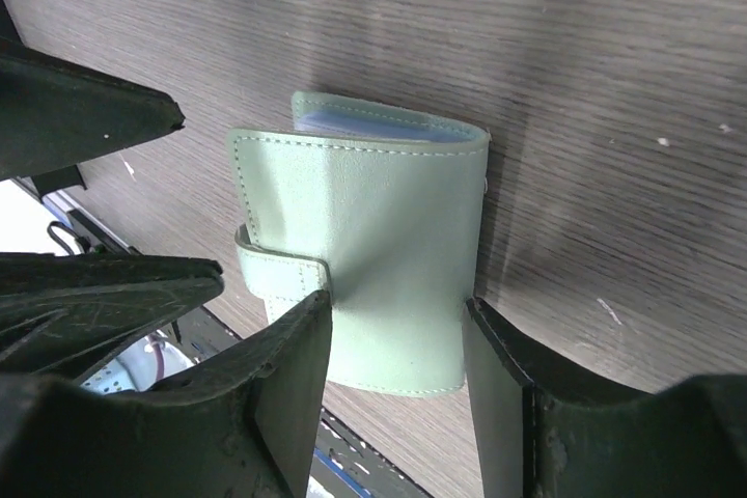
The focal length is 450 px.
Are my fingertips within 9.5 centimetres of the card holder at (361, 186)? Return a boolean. true
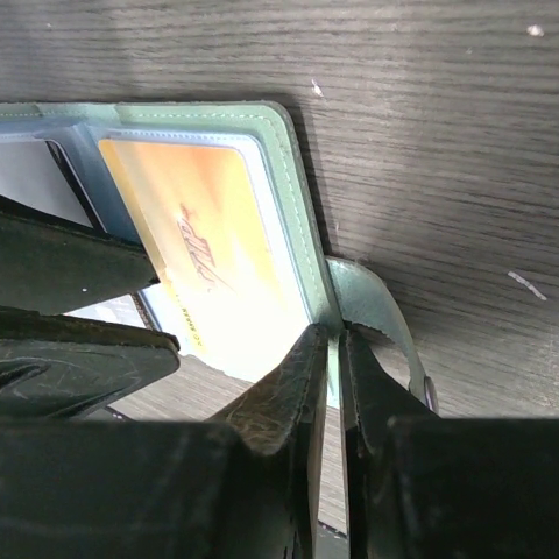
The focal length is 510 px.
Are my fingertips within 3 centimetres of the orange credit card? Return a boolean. false
